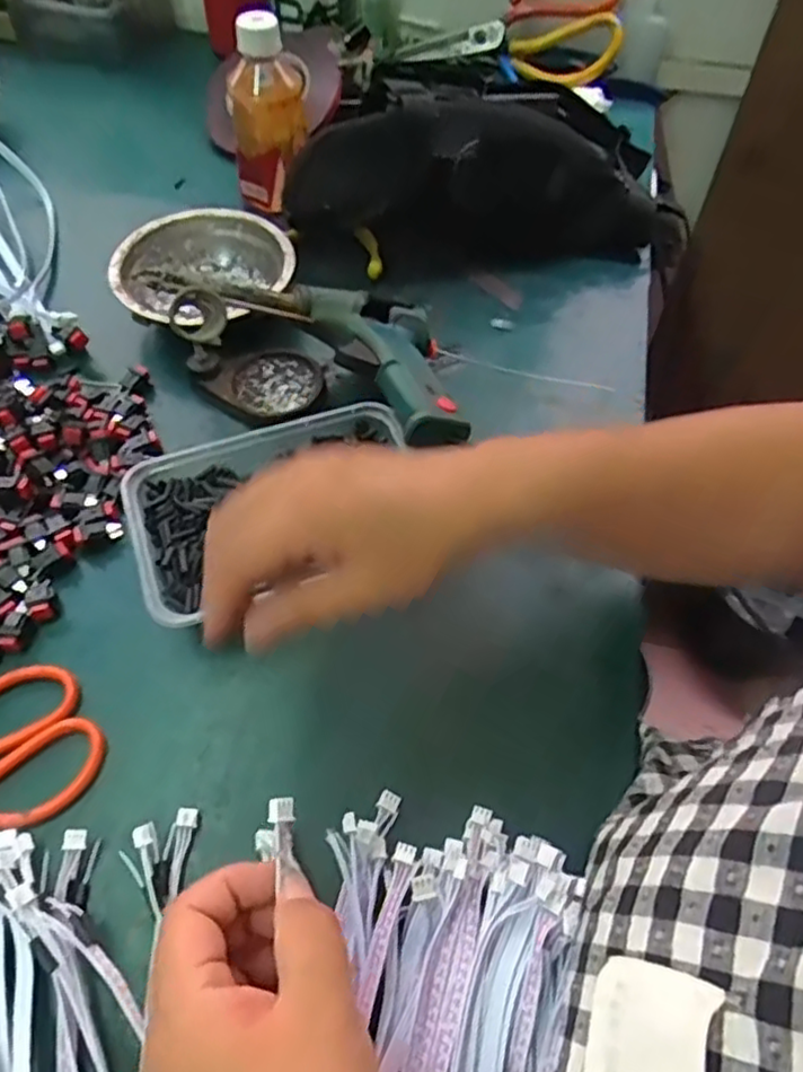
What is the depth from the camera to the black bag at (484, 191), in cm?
55.4
